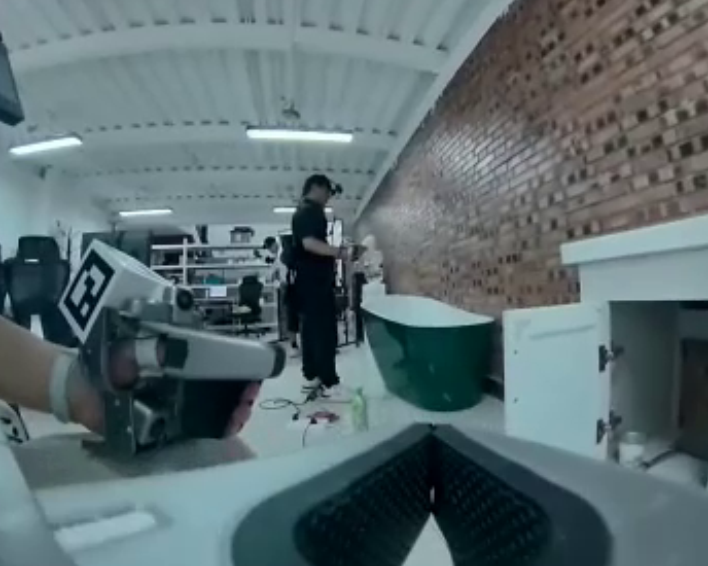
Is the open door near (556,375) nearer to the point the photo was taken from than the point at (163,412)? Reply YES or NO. NO.
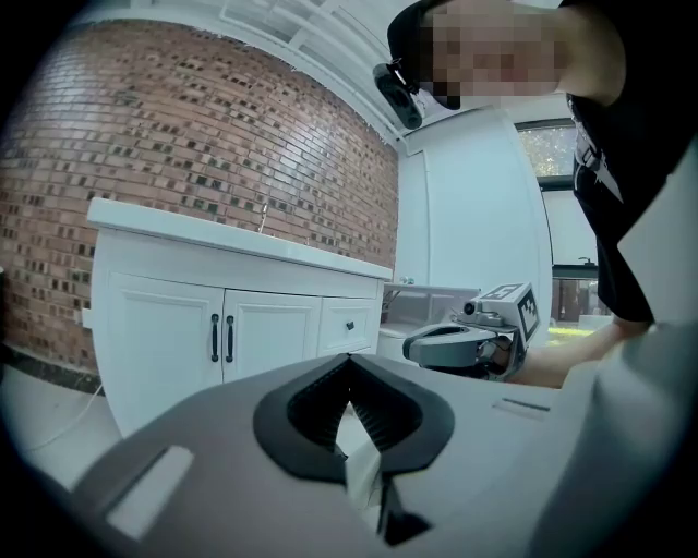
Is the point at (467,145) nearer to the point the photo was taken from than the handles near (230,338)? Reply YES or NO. NO.
